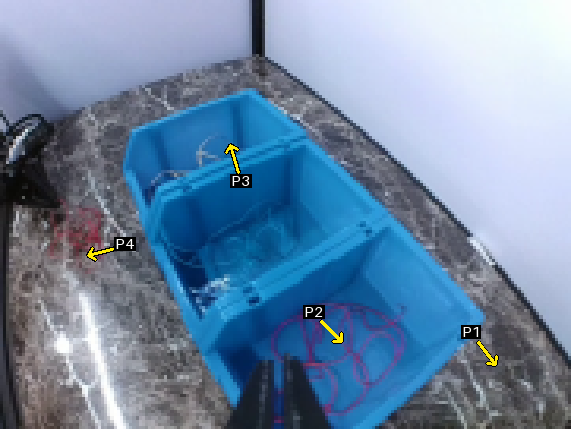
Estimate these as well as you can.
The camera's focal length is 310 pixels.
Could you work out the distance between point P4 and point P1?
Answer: 60.2cm
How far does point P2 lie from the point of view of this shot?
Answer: 33.5cm
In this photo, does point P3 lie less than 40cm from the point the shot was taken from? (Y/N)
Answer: N
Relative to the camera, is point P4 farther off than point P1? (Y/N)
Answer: Y
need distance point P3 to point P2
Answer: 35.6cm
